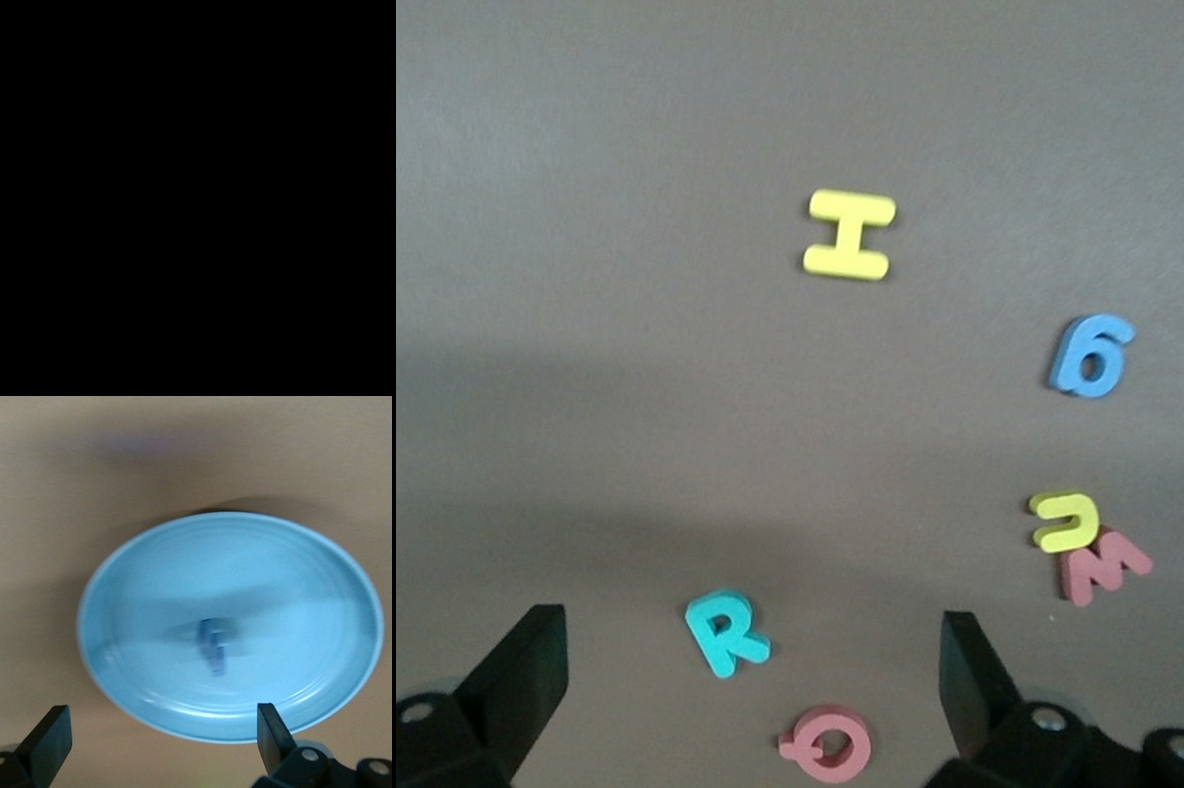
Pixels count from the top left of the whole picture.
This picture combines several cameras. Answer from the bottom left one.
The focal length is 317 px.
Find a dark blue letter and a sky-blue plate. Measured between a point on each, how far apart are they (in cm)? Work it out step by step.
Dark blue letter: pixel (212, 643), depth ≈ 22.9 cm
Sky-blue plate: pixel (315, 666), depth ≈ 23.1 cm
Offset in the image plane ≈ 7.8 cm
Depth offset = 23.1 - 22.9 = 0.2 cm
Total distance = sqrt(offset in the image plane^2 + depth offset^2) = sqrt(7.8^2 + 0.2^2) = 7.8 cm
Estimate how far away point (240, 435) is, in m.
0.163
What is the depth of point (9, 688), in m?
0.292
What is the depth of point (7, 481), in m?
0.187
